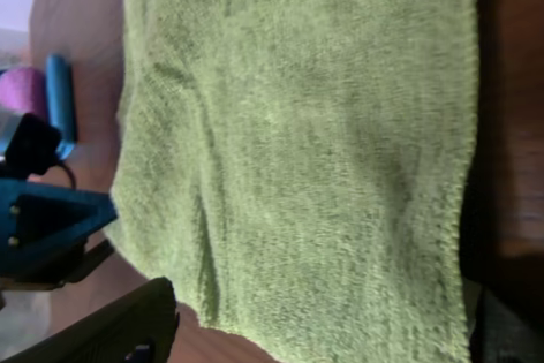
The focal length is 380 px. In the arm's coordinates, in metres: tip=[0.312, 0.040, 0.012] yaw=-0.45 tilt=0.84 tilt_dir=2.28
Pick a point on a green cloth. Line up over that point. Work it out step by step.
Green cloth: pixel (297, 111)
Where the gripper would land: (375, 285)
Offset right in the image ≈ -0.045 m
Offset up in the image ≈ 0.052 m
Image right, in the arm's axes = (cos(yaw), sin(yaw)) = (cos(-0.45), sin(-0.45)) = (0.900, -0.435)
Image up, in the arm's axes = (-sin(yaw), cos(yaw)) = (0.435, 0.900)
Move = offset right × image right + offset up × image up = -0.045 × (0.900, -0.435) + 0.052 × (0.435, 0.900) = (-0.018, 0.066) m
Goal = tip + move = (0.312, 0.040) + (-0.018, 0.066) = (0.294, 0.106) m
Distance to move = √((-0.018)² + 0.066²) = 0.068 m
Lined up before the move (within 0.02 m)? 0.068 ≥ 0.02, so no
